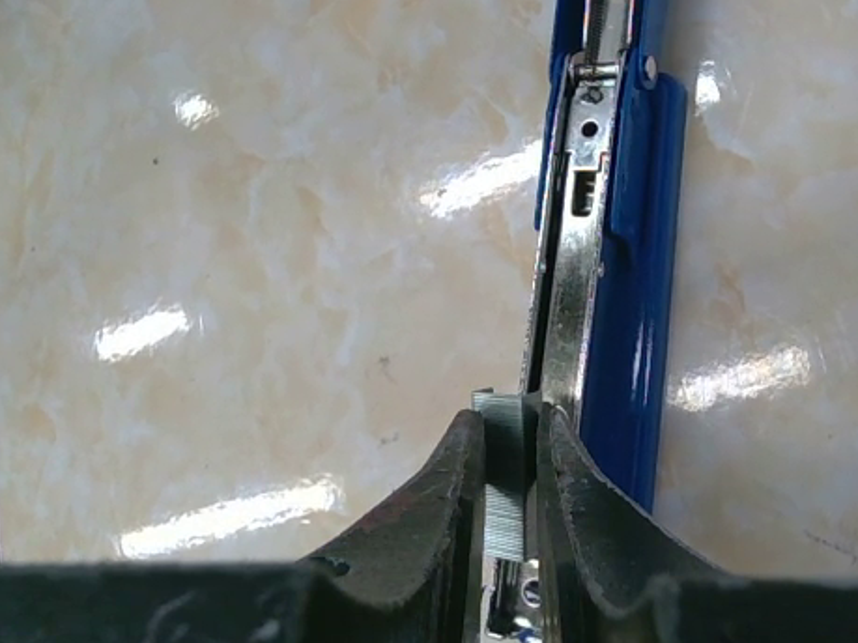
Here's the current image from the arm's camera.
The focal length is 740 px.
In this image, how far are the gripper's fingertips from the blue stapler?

1.1 in.

